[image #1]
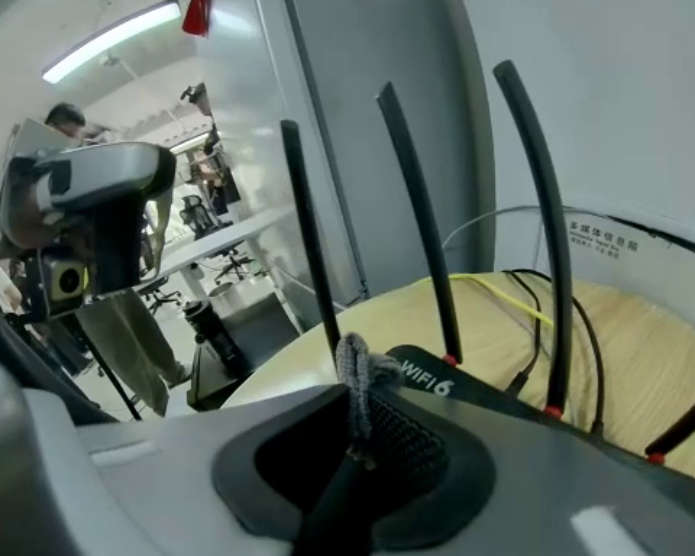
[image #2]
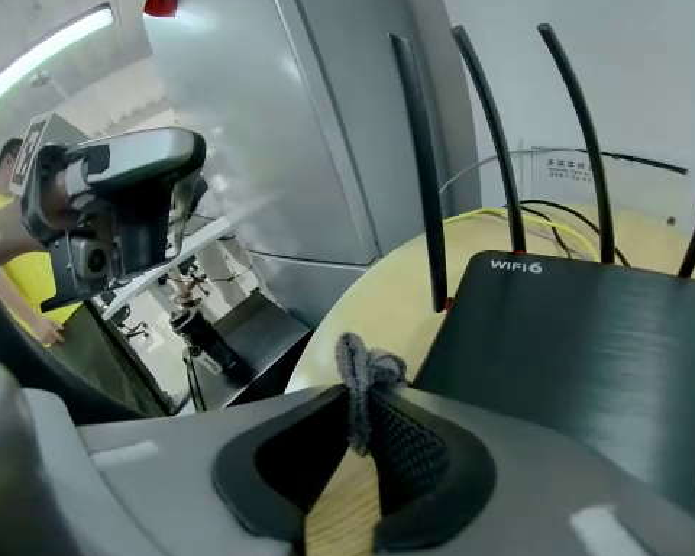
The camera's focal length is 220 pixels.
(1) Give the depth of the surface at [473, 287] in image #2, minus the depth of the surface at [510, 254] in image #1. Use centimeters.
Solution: -20.4 cm
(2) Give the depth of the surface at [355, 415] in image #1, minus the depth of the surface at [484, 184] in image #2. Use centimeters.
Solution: -29.6 cm
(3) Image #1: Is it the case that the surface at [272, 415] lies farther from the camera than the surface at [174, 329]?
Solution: no
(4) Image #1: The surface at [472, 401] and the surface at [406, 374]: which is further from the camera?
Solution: the surface at [406, 374]
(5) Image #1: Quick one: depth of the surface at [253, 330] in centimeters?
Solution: approximately 69.6 cm
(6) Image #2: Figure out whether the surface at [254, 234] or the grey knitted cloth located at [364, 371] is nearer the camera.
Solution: the grey knitted cloth located at [364, 371]
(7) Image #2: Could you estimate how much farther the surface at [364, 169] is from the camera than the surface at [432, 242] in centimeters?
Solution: approximately 17.5 cm
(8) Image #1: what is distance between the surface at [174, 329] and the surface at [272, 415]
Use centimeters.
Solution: approximately 284.3 cm
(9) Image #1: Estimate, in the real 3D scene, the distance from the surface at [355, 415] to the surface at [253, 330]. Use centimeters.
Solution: approximately 68.9 cm
